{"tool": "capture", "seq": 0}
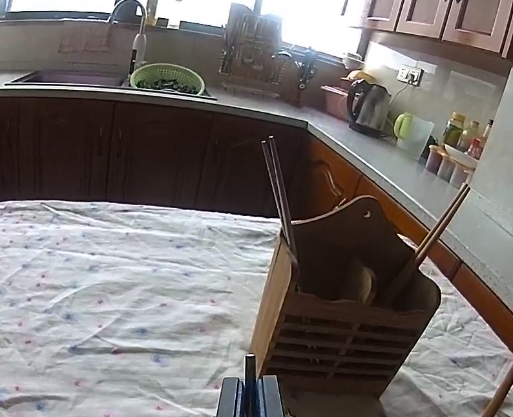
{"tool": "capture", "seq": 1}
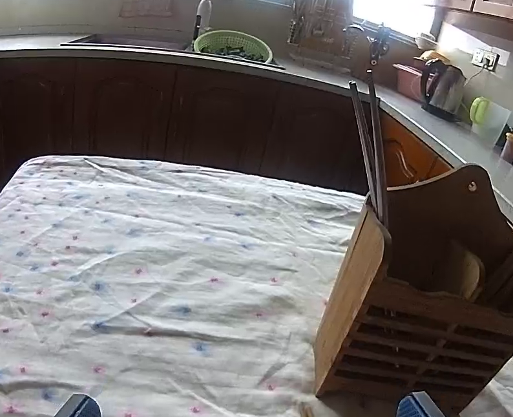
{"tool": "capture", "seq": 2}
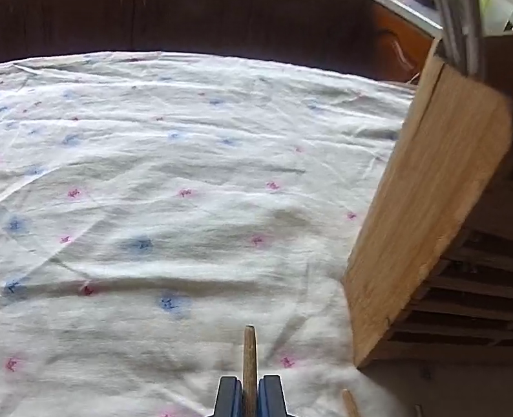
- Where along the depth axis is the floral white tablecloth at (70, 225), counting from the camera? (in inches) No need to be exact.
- around 8 inches
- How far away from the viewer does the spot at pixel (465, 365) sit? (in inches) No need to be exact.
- around 7 inches
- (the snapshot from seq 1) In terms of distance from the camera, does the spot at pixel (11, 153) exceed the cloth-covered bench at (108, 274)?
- yep
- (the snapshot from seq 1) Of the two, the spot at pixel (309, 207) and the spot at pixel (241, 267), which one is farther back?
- the spot at pixel (309, 207)
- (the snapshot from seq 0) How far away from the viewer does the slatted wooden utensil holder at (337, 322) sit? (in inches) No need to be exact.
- around 12 inches
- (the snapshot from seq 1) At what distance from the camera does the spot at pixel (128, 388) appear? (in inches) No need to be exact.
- around 9 inches
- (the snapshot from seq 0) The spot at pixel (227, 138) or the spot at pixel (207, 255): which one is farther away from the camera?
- the spot at pixel (227, 138)
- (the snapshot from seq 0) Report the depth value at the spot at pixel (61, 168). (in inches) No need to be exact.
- around 53 inches
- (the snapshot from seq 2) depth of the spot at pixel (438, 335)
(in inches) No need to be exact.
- around 6 inches
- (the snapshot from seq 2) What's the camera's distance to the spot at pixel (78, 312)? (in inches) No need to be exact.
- around 7 inches
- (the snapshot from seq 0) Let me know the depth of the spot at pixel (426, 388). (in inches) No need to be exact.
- around 15 inches
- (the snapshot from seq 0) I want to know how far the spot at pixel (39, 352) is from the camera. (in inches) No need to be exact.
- around 12 inches
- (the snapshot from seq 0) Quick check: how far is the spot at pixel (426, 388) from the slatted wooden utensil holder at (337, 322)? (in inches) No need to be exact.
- around 7 inches
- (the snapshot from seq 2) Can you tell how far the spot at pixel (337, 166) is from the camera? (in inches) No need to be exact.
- around 12 inches
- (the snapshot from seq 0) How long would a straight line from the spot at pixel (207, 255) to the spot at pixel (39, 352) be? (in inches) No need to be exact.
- around 11 inches
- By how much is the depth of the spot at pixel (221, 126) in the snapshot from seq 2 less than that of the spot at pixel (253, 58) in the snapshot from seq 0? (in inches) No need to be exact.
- 55 inches
